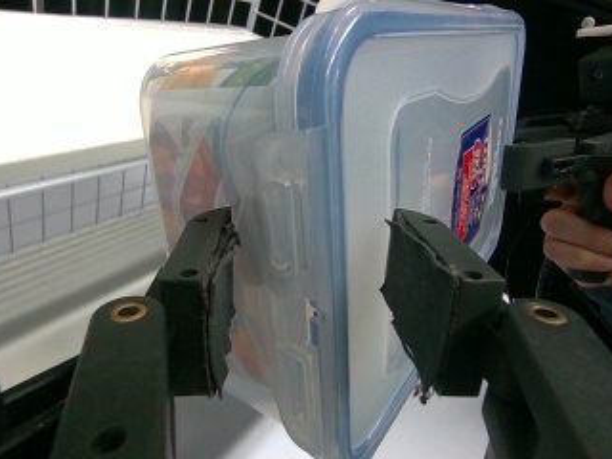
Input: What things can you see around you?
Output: A lidded plastic container, white wire racks, gripper jaws, a person's hand and a black device.
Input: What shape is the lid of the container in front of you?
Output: It is a rectangle with rounded corners.
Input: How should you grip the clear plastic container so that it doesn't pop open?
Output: Hold it firmly but gently by its sides, without pulling on the lid's latches.
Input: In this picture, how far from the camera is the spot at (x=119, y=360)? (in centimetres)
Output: Roughly 5.8 centimeters from the viewpoint.
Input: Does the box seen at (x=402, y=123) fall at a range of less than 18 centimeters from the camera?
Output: Yes
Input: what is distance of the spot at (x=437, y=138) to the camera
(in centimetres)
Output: About 17.4 centimeters.
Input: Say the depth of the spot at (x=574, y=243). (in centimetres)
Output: It's 28.3 centimeters away.
